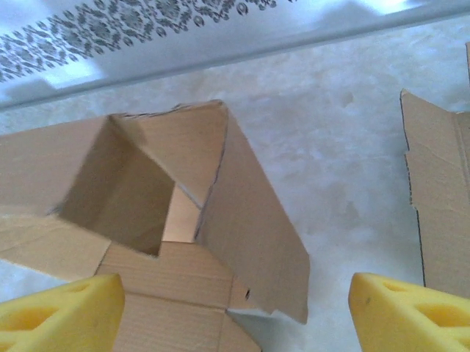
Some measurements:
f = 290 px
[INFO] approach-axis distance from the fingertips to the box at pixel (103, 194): 34 mm
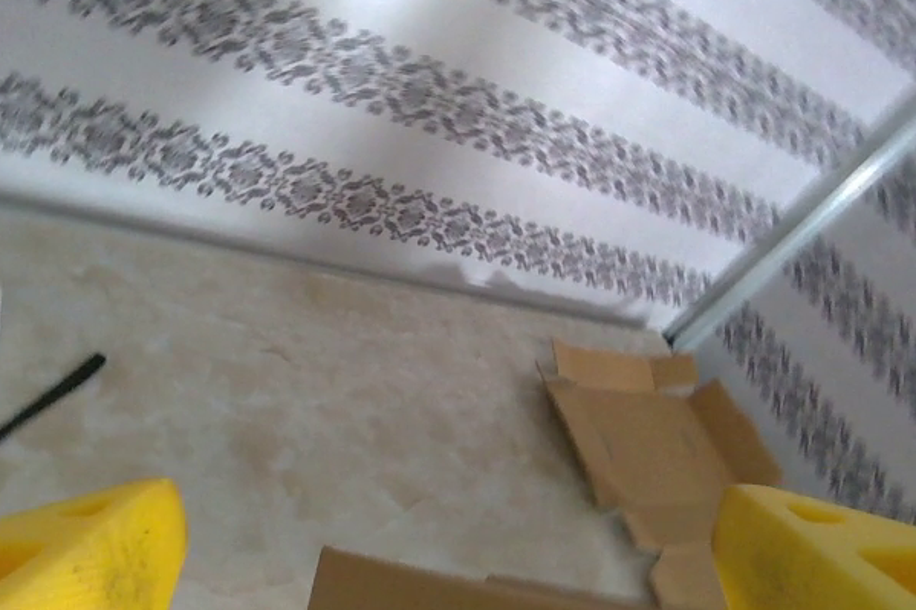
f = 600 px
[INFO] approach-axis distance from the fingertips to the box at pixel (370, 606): 78 mm
